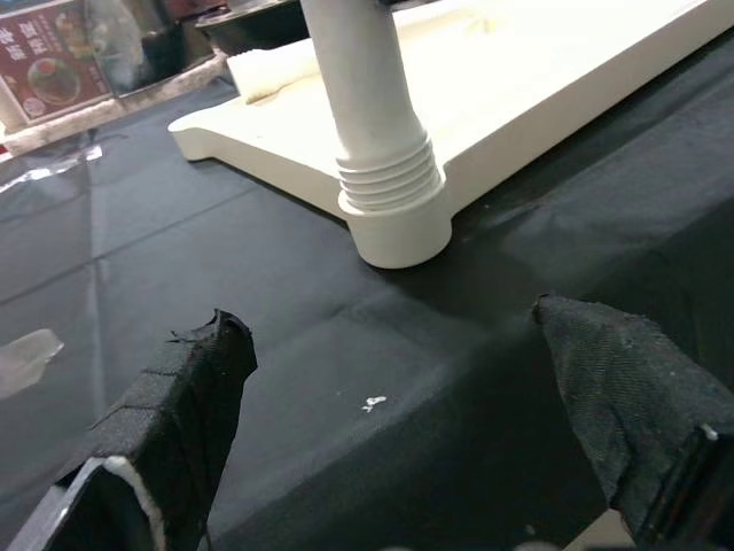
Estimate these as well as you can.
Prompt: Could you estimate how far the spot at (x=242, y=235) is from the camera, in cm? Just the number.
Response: 31.0

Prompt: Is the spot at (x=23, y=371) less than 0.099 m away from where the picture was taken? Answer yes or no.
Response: No.

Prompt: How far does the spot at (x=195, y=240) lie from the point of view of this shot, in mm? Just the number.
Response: 323

